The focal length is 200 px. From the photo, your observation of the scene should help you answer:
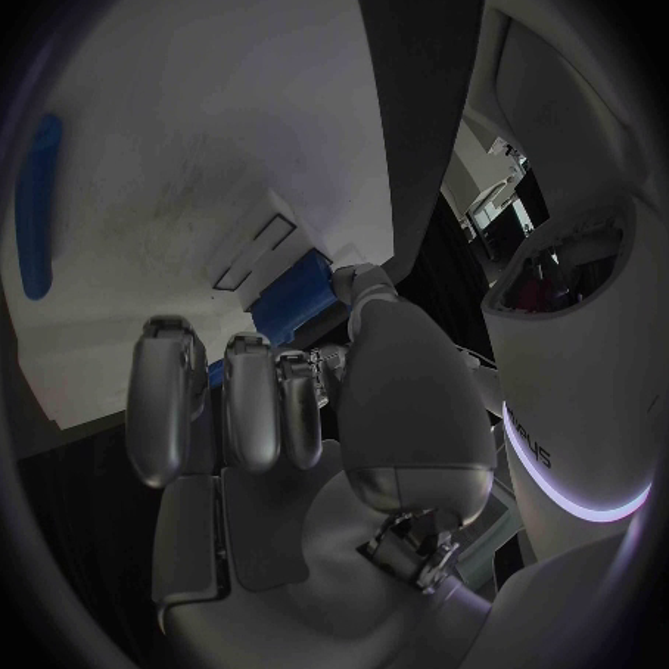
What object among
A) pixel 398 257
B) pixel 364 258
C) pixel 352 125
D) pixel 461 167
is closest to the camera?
pixel 352 125

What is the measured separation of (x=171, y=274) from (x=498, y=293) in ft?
1.045

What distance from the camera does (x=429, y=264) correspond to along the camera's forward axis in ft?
3.801

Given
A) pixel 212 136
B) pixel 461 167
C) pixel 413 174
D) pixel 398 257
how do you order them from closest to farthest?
pixel 212 136 < pixel 413 174 < pixel 398 257 < pixel 461 167

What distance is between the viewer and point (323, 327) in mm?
581

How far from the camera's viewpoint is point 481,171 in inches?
33.38

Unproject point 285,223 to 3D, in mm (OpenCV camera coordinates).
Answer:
(-24, -45, 91)

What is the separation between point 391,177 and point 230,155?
118 mm

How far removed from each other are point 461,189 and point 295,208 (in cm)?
135.4

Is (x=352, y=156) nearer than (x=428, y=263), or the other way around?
(x=352, y=156)

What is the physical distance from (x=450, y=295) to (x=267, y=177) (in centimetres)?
134.6

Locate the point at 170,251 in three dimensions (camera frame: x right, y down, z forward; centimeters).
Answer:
(-8.0, -3.3, 7.3)

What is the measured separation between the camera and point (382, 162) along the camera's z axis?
11.0 centimetres

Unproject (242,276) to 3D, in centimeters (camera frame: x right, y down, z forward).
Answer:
(-5.5, -2.8, 10.9)

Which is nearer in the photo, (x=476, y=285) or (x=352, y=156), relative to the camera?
(x=352, y=156)

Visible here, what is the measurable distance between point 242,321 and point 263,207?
0.138m

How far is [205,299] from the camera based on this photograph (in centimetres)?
12.6

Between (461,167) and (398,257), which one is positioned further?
(461,167)

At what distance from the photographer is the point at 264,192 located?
0.273ft

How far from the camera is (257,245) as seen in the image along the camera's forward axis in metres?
0.094

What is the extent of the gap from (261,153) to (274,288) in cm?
7.1

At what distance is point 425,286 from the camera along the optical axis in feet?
3.981

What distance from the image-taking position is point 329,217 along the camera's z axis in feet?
0.435
